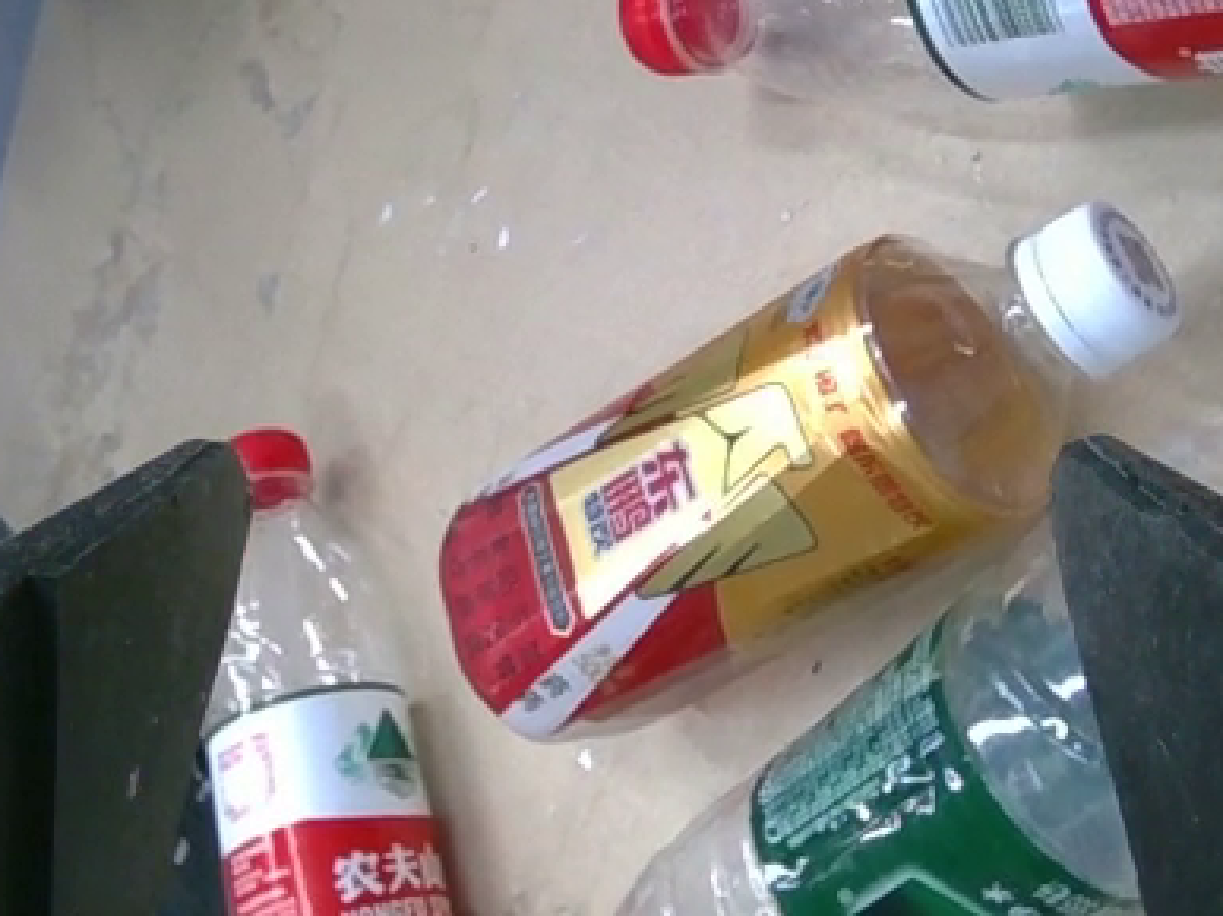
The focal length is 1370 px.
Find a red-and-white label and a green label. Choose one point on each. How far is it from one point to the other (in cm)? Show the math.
Red-and-white label: at (342, 914), depth ≈ 38.0 cm
Green label: at (927, 904), depth ≈ 23.9 cm
Offset in the image plane ≈ 15.0 cm
Depth offset = 38.0 - 23.9 = 14.1 cm
Distance = √(offset in the image plane² + depth offset²) = √(15.0² + 14.1²) = 20.6 cm
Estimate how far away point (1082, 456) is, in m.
0.140
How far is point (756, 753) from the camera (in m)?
0.346
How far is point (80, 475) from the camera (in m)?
0.663
